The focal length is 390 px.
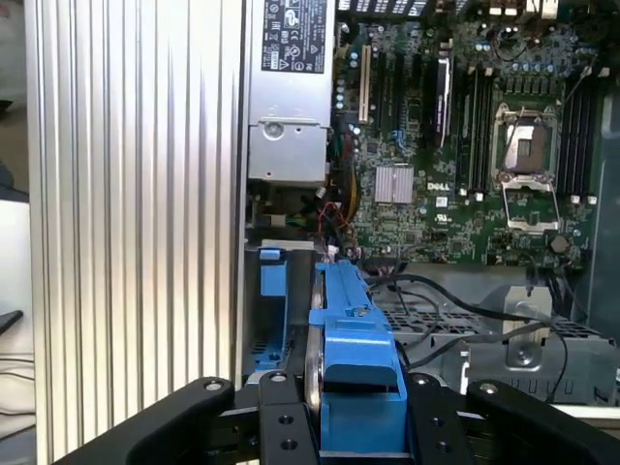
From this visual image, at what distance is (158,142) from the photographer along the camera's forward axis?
483 millimetres

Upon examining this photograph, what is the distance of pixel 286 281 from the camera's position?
33.3cm

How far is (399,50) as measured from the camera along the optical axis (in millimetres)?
452

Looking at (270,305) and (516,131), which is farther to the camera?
(516,131)

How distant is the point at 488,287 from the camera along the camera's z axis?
18.99 inches

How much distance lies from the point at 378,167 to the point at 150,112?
291 millimetres

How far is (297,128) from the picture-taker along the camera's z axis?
0.314m

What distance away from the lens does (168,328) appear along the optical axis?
501 mm

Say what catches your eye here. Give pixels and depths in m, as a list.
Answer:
- computer case (253, 223): 0.338 m

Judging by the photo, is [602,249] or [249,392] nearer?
[249,392]

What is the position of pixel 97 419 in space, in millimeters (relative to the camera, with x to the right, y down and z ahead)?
(-284, 244, 508)

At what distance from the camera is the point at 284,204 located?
0.448 metres

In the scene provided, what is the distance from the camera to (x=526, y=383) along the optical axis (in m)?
0.392

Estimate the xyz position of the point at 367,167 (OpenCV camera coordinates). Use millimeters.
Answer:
(70, -85, 461)

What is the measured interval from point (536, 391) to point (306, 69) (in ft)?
1.273

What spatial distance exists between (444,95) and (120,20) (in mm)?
400

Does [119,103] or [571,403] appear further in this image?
[119,103]

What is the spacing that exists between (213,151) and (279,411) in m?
0.440
